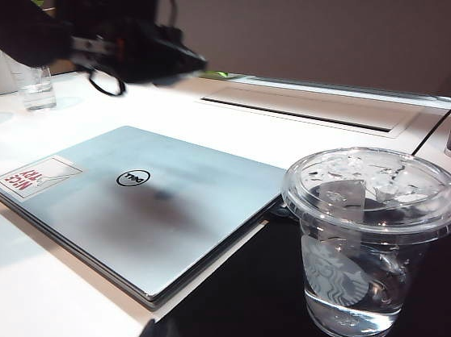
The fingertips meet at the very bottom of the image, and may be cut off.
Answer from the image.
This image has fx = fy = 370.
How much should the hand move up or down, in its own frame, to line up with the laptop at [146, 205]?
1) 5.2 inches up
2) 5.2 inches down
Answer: 2)
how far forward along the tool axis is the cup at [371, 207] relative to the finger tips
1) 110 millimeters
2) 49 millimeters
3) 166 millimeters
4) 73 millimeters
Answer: 1)
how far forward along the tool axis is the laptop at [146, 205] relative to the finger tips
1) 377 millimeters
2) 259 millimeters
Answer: 2)
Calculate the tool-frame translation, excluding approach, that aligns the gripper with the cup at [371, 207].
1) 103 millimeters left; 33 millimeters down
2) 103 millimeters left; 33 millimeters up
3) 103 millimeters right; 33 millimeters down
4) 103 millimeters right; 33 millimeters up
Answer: 3)
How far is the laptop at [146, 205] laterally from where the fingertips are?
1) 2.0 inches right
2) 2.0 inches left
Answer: 2)
